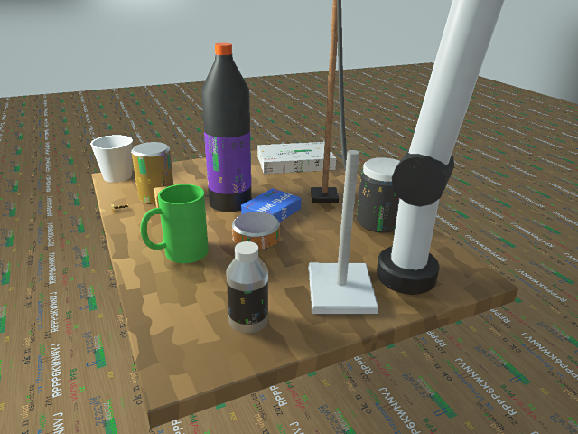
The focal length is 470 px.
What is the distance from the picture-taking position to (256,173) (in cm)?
111.1

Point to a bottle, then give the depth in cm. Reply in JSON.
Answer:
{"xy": [247, 289], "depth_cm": 60.4}

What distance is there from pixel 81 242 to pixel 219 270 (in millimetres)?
1825

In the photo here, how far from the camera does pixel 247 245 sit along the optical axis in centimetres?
61.1

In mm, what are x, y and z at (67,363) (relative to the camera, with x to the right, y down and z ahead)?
(-778, 515, 1652)

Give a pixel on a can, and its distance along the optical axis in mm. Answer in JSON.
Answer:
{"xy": [152, 169], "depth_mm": 921}

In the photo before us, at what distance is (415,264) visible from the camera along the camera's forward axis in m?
0.712

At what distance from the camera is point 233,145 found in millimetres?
875

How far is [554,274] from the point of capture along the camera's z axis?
218.2cm

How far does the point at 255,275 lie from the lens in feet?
1.977

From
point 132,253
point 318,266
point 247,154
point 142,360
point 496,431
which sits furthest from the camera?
point 496,431

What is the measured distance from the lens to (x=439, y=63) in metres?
0.581

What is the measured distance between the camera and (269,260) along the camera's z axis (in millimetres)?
792

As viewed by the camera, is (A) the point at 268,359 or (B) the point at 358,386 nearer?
(A) the point at 268,359

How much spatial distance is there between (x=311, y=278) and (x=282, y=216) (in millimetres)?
208

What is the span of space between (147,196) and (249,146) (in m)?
0.233

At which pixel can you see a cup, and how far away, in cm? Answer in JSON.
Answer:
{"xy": [114, 158], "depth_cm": 101.6}

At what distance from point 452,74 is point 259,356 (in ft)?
1.391

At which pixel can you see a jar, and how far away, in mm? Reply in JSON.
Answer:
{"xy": [377, 196], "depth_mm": 841}

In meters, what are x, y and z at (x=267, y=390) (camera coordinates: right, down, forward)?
(-0.071, 0.576, 1.569)

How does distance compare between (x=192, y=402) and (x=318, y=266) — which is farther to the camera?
(x=318, y=266)
